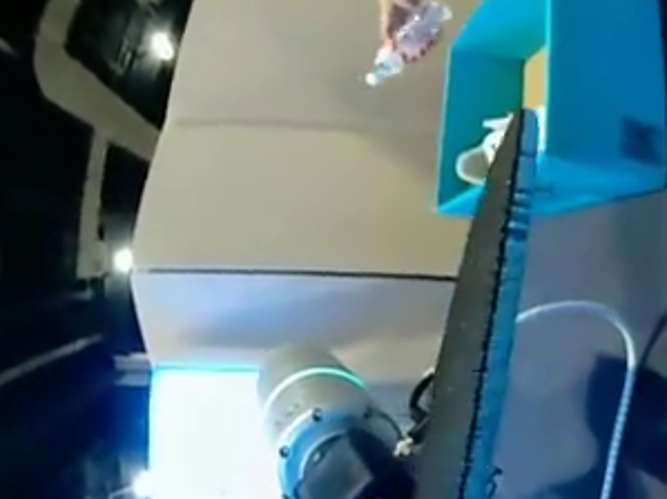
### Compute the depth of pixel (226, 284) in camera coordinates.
Approx. 73.7 in.

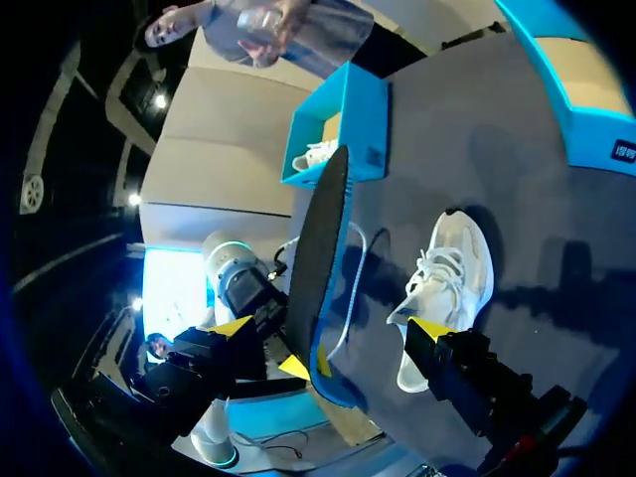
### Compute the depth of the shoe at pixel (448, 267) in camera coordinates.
Approx. 9.8 in.

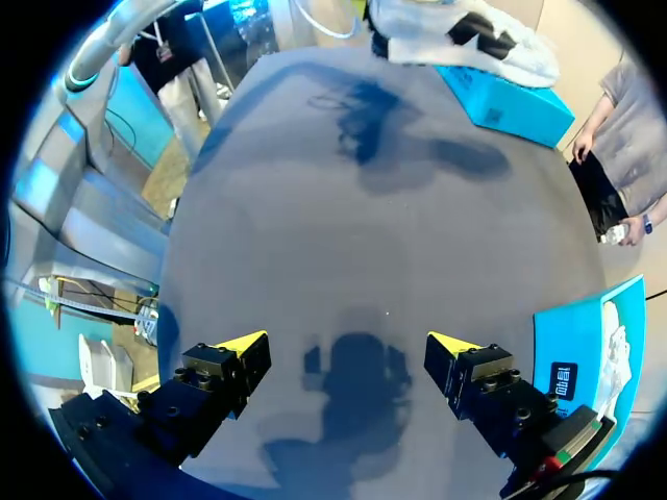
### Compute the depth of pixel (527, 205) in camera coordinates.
Approx. 12.0 in.

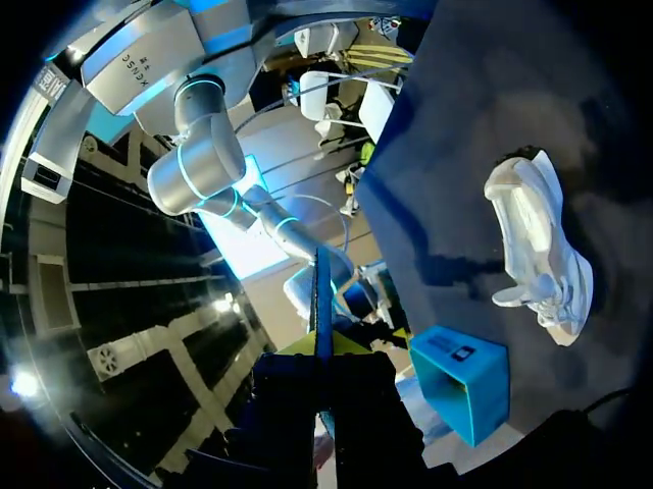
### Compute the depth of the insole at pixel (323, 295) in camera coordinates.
Approx. 4.5 in.

